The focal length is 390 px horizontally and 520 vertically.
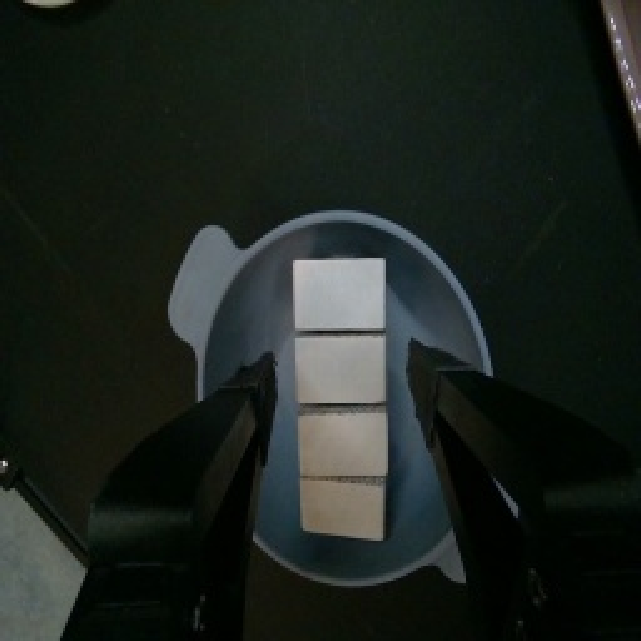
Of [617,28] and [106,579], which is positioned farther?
[617,28]

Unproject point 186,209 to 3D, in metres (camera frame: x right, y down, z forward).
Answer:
(-0.067, -0.042, 0.196)

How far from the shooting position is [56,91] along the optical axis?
0.658 feet

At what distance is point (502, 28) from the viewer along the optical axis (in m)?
0.162

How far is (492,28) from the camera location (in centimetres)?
16.3

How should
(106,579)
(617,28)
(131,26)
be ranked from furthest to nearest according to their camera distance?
1. (131,26)
2. (617,28)
3. (106,579)

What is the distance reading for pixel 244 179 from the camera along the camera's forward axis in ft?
0.619

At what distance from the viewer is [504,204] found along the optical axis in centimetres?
17.1

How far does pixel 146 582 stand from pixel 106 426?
17.8cm

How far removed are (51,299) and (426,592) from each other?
236 millimetres

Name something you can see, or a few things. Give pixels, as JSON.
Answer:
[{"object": "white sushi roll", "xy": [344, 401]}, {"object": "grey-blue bowl", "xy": [231, 276]}]

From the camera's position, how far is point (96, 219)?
20.5 cm

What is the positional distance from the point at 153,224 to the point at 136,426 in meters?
0.086

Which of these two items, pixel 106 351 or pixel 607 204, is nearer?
pixel 607 204

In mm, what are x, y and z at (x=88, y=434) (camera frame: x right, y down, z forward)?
(-134, 49, 225)

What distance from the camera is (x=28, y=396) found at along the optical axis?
229 millimetres

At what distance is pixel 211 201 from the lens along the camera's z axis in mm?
193

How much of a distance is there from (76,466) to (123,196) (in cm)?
12.5
